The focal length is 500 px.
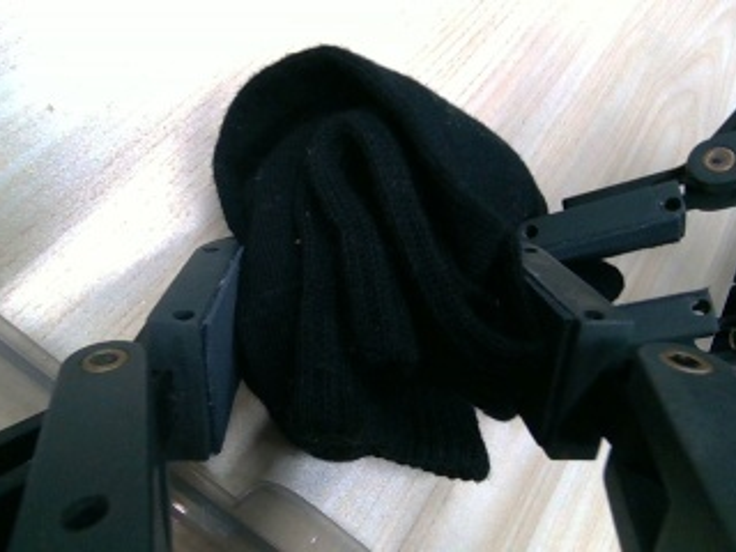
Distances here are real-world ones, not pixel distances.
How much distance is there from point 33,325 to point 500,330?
0.277 feet

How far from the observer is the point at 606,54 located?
197 mm

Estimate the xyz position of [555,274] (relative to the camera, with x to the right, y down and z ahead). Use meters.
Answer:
(0.032, 0.000, 0.088)

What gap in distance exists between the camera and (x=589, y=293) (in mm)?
82

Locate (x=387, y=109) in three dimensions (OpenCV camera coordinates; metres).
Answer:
(0.003, -0.029, 0.087)

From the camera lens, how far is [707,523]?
1.98 inches

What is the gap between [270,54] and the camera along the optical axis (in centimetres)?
12.1

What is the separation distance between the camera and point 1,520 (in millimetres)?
55

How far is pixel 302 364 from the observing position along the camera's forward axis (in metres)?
0.082

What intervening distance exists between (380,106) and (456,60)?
79 millimetres

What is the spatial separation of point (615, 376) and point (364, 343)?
38mm

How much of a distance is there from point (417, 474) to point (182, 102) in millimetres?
103

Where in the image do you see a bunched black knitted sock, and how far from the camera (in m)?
(373, 265), 0.084 m

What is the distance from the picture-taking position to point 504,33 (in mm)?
168

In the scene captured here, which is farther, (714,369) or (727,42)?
(727,42)

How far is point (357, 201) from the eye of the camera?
0.087 meters

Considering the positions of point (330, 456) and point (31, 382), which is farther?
point (330, 456)

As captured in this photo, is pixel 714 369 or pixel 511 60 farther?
pixel 511 60
